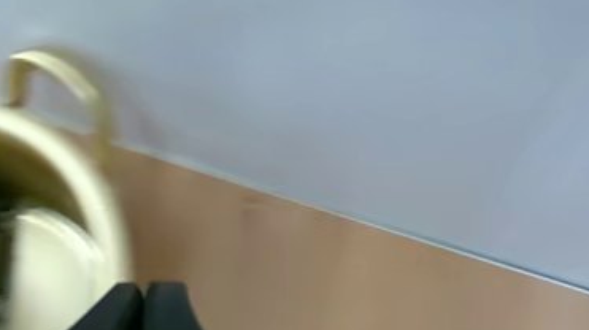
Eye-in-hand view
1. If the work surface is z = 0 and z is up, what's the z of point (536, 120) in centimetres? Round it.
12 cm
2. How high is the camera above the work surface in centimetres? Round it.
28 cm
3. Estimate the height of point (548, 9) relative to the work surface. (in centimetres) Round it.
16 cm
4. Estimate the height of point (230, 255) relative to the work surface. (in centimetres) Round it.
0 cm
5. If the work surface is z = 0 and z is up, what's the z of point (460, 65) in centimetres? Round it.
14 cm
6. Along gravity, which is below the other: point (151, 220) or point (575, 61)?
Point (151, 220)
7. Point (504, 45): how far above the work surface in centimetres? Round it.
15 cm
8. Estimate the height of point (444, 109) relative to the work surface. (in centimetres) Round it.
11 cm
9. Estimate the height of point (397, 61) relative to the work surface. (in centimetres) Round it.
13 cm
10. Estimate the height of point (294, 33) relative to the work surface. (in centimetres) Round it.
13 cm
